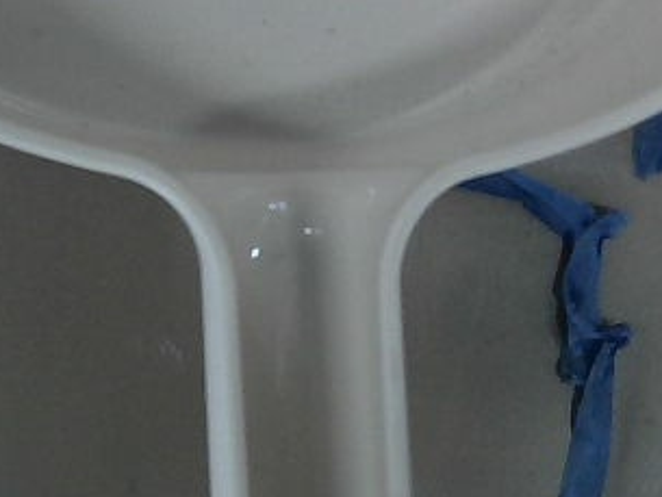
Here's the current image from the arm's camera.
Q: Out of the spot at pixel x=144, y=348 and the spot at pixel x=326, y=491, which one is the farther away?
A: The spot at pixel x=144, y=348
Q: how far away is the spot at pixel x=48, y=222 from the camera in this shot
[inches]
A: 8.5 inches
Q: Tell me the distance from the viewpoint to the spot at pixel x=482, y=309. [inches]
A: 9.1 inches
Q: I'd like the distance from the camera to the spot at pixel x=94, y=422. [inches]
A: 8.6 inches
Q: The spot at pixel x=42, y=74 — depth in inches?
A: 8.1 inches
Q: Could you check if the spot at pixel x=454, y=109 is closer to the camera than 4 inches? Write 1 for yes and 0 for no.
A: 0
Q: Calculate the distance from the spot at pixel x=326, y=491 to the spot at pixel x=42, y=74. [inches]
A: 4.3 inches
